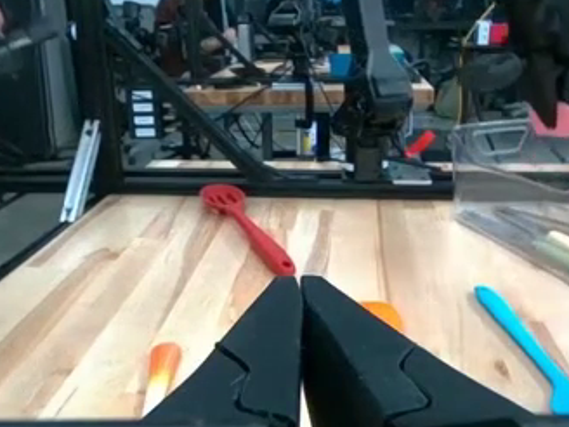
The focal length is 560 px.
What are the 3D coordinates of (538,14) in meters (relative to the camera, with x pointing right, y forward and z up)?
(0.234, 0.531, 0.184)

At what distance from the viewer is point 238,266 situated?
57.0cm

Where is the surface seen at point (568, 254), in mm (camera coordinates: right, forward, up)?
(274, 559, -40)

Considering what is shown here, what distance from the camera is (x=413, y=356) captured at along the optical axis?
74 mm

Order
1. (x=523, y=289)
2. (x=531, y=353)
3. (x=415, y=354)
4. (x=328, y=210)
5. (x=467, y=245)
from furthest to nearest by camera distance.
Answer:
(x=328, y=210) → (x=467, y=245) → (x=523, y=289) → (x=531, y=353) → (x=415, y=354)

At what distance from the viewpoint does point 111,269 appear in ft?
1.85

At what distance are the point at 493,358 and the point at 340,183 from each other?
38.8cm

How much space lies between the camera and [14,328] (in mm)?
457

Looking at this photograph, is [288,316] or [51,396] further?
[51,396]

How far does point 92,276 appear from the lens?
54.7 centimetres

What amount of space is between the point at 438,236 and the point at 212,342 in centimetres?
30.7

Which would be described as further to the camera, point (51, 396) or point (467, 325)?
point (467, 325)

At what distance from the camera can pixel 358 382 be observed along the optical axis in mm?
72

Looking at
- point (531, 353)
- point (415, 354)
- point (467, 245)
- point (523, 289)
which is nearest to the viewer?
point (415, 354)

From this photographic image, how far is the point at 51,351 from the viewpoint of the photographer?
427 mm

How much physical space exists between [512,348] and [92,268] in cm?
39.4

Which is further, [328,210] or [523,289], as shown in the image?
[328,210]

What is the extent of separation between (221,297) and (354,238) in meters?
0.19

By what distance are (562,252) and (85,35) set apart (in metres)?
0.61

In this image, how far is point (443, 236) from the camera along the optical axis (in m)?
0.63

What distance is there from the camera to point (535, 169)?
72.9 cm

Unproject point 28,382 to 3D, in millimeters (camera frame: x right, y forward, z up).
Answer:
(-181, 389, -120)

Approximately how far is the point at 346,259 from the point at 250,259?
97mm
